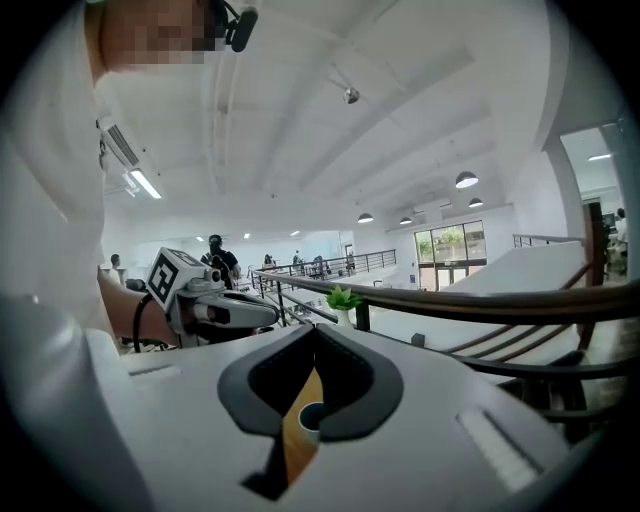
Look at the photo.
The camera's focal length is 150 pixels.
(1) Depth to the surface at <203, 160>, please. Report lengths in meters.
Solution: Roughly 2.73 m
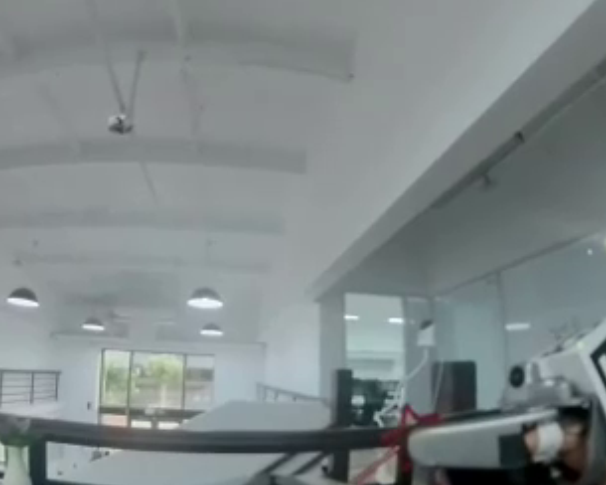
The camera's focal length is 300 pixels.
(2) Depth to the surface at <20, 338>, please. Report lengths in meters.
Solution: Roughly 4.73 m
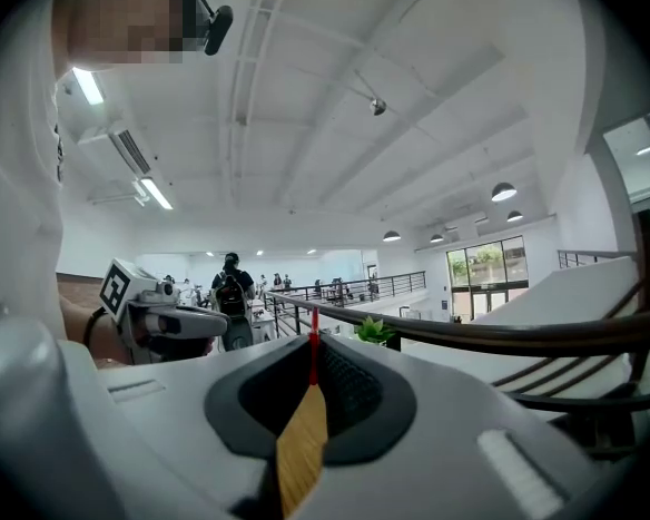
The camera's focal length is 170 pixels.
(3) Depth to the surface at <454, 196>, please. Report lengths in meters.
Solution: Roughly 4.88 m
